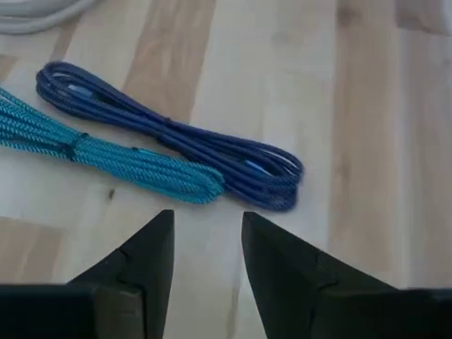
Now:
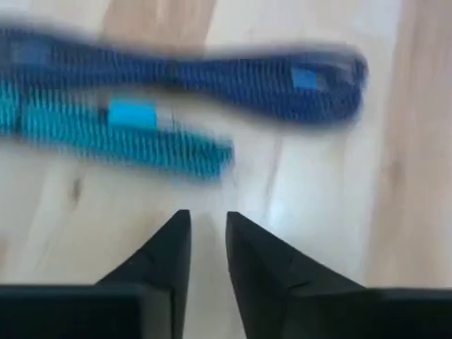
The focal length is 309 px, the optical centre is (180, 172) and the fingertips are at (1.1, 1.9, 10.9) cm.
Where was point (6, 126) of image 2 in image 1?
[63, 152]
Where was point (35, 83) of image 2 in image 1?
[84, 120]
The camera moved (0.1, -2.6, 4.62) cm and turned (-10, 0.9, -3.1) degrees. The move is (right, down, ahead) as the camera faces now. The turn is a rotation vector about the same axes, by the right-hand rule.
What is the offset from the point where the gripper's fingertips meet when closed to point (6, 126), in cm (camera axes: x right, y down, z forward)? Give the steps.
Match in image 1: (63, 152)
Lens distortion: small
Without the rotation = (63, 152) rotated by (10, -0.9, 3.1) degrees = (57, 90)
Parallax in x = 57 - 6 = 51 px
Pixels from centre = 57 - 180 = -123 px
Depth = (focal length × move right - pixels from centre × move ahead) / parallax = (309 × 0.1 - (-123) × 4.62) / 51 = (30.9 - (-568.26)) / 51 = 599.16 / 51 = 11.7 cm
Right of the camera = (x - centre x) × depth / focal length = (6 - 180) × 11.7 / 309 = -6.6 cm
Down from the camera = (y - centre y) × depth / focal length = (126 - 172) × 11.7 / 309 = -1.7 cm
From the fingertips = (right, down, depth) - fingertips = (-6.6, -1.7, 11.7) - (1.1, 1.9, 10.9) = (-7.7, -3.6, 0.8) cm
Is that point where the fingertips would close? no
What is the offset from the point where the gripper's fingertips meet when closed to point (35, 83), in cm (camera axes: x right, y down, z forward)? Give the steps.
Match in image 1: (84, 120)
Lens distortion: small
Without the rotation = (84, 120) rotated by (10, -0.9, 3.1) degrees = (78, 56)
Parallax in x = 78 - 35 = 43 px
Pixels from centre = 78 - 180 = -102 px
Depth = (focal length × move right - pixels from centre × move ahead) / parallax = (309 × 0.1 - (-102) × 4.62) / 43 = (30.9 - (-471.24)) / 43 = 502.14 / 43 = 11.7 cm
Right of the camera = (x - centre x) × depth / focal length = (35 - 180) × 11.7 / 309 = -5.5 cm
Down from the camera = (y - centre y) × depth / focal length = (83 - 172) × 11.7 / 309 = -3.4 cm
From the fingertips = (right, down, depth) - fingertips = (-5.5, -3.4, 11.7) - (1.1, 1.9, 10.9) = (-6.6, -5.3, 0.8) cm
Is that point where the fingertips would close? no
